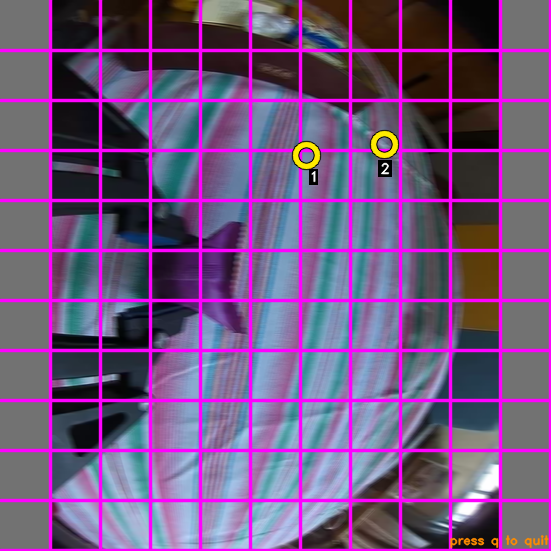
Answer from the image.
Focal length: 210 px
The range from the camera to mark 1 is 0.163 meters.
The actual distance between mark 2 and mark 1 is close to 0.181 meters.
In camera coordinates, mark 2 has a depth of 0.229 meters.
